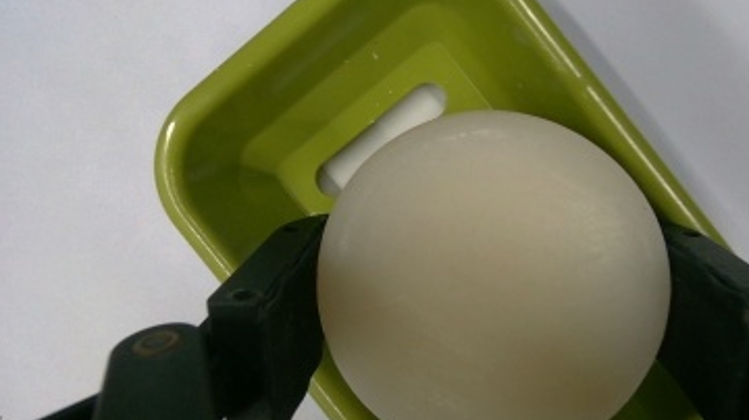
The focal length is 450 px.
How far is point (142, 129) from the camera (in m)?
0.135
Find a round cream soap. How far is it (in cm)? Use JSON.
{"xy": [492, 287], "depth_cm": 7.4}
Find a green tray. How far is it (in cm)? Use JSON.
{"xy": [400, 25], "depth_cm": 11.2}
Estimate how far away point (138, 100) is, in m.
0.134
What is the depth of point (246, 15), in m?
0.130
